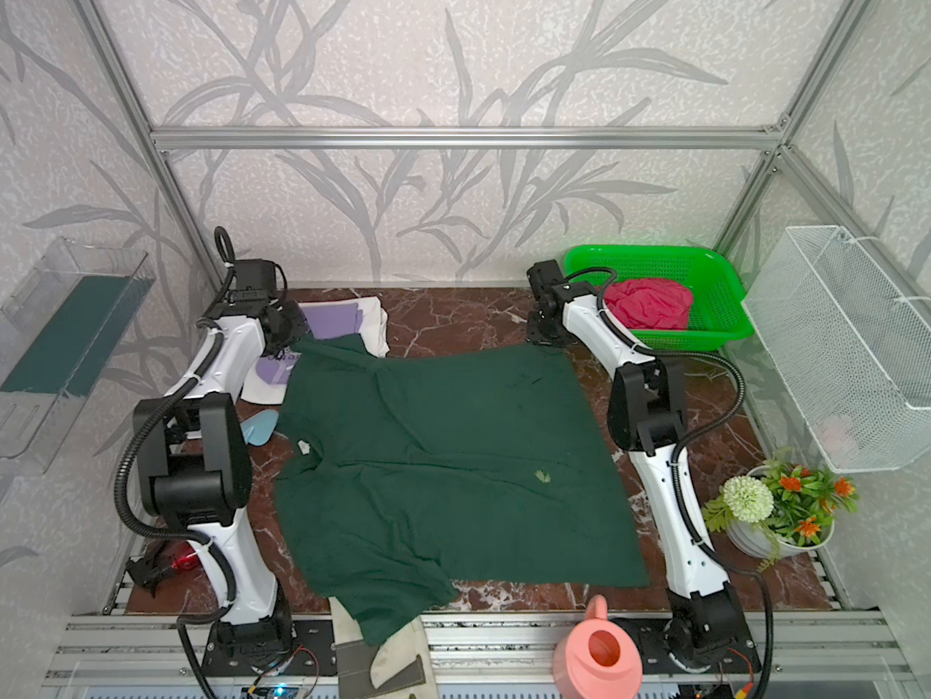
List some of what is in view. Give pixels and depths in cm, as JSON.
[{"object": "pink watering can", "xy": [597, 665], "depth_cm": 63.5}, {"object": "white wire mesh basket", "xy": [897, 401], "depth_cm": 61.2}, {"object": "beige gardening glove", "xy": [389, 691], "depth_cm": 71.1}, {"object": "aluminium frame", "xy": [805, 649], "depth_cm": 76.6}]
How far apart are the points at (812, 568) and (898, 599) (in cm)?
10.4
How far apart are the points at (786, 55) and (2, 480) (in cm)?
137.5
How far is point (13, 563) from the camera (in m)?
0.681
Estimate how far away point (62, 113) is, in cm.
77.8
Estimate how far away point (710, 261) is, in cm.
117.8
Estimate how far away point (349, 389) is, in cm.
101.7
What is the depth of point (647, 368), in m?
0.717
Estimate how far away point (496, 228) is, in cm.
117.4
